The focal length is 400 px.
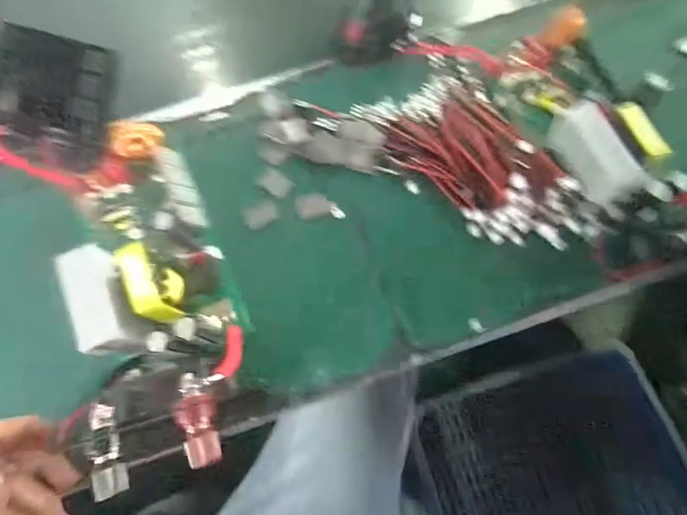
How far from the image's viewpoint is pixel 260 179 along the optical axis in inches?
13.19

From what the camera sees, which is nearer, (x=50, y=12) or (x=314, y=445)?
(x=314, y=445)

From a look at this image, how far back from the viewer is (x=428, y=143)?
0.334 m

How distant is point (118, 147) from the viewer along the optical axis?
321mm

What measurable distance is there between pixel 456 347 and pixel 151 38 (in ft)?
3.177

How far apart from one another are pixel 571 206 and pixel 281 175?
232 mm

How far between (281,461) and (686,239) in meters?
0.437

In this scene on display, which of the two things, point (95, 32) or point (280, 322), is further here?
point (95, 32)

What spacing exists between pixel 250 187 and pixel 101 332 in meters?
0.151

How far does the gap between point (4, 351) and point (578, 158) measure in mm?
593

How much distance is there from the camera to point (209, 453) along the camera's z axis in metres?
0.206

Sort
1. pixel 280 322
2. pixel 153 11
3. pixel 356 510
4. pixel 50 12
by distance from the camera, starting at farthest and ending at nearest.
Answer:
pixel 153 11, pixel 50 12, pixel 356 510, pixel 280 322

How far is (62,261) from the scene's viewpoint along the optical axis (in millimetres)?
264

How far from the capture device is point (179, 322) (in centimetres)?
26.6

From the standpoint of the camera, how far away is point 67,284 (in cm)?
26.1

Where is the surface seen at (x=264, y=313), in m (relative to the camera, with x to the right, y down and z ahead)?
(-0.061, 0.043, 0.309)

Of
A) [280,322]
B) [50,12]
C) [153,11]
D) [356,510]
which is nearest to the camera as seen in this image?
[280,322]

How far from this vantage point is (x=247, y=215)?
326mm

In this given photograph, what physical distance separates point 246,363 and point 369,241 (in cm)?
13.3

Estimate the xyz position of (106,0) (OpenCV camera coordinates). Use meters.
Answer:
(-0.483, -0.526, 0.829)

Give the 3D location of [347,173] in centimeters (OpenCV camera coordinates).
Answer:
(0.4, -7.1, 33.5)

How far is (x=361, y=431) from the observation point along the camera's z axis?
472mm

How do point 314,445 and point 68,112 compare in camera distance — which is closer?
point 68,112
